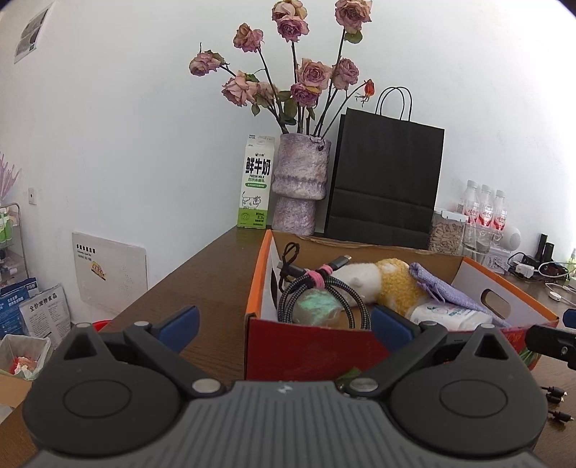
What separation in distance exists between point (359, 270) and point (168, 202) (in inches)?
26.50

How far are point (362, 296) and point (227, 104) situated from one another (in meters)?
0.655

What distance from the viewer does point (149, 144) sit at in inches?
29.47

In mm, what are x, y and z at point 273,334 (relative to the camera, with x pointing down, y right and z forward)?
(55, -8, 152)

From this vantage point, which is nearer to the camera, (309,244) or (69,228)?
(309,244)

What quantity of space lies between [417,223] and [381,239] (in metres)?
0.100

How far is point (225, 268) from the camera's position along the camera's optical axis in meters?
0.410

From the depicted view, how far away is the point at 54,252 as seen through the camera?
91.9 cm

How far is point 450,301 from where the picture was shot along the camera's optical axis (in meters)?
0.243

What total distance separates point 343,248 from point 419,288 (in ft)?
0.417

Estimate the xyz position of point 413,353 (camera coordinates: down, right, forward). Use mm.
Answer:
(35, 39, 72)

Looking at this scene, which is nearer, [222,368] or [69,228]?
[222,368]

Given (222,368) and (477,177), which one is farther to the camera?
(477,177)

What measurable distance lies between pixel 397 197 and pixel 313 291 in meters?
0.434

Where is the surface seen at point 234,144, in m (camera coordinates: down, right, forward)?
(-0.273, -0.146, 0.721)

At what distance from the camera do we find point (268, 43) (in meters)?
0.634

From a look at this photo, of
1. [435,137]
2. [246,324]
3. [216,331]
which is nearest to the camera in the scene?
[246,324]

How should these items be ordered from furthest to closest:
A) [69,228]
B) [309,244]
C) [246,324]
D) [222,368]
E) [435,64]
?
[69,228]
[435,64]
[309,244]
[222,368]
[246,324]

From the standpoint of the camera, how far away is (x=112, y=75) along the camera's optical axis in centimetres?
70.0

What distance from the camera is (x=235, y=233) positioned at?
612mm

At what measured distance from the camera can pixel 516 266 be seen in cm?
58.3

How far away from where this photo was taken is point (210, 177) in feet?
2.465

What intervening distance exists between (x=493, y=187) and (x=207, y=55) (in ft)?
2.854
